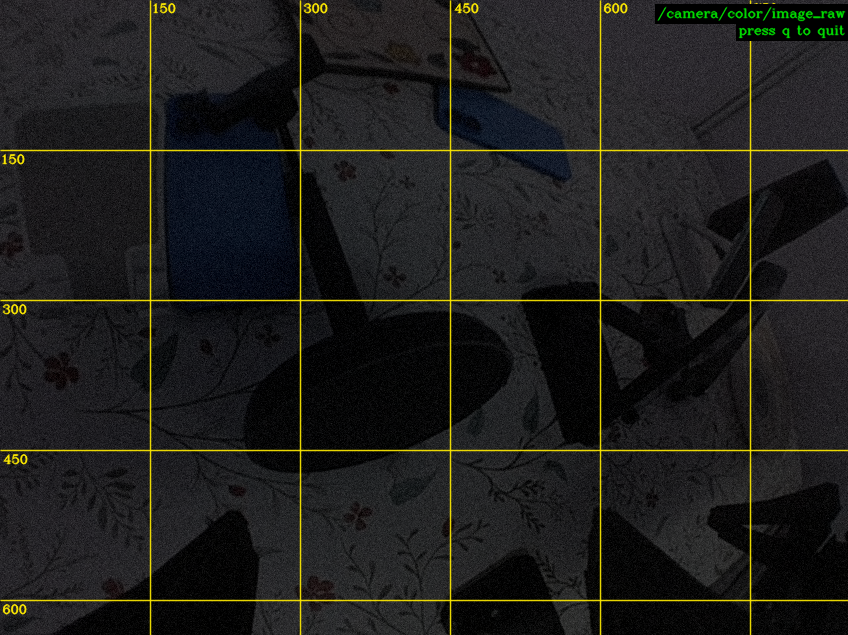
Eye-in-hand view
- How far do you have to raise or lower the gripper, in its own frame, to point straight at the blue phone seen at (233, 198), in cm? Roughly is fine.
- Looks like 4 cm up.
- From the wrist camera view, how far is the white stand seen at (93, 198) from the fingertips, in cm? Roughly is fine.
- Distance is 17 cm.
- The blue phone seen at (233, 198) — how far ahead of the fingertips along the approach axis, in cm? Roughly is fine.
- Roughly 18 cm ahead of the tips.
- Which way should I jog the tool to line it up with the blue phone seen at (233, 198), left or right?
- From what I can see, left.
